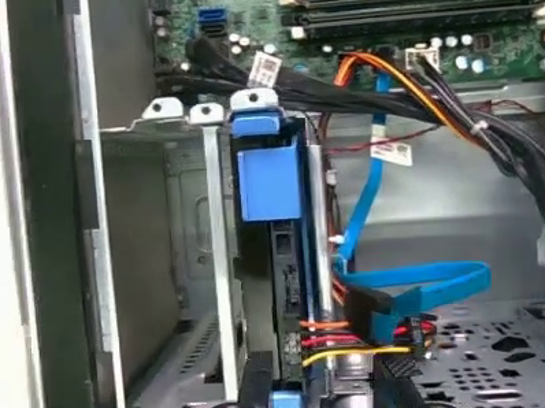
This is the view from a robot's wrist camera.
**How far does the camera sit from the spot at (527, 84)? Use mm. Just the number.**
325

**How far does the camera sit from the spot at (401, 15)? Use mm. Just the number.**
310

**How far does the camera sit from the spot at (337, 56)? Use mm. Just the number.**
309

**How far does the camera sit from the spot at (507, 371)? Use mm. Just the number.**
272

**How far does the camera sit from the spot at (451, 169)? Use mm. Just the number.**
347

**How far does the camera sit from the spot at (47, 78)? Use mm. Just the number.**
187

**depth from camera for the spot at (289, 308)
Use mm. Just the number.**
208

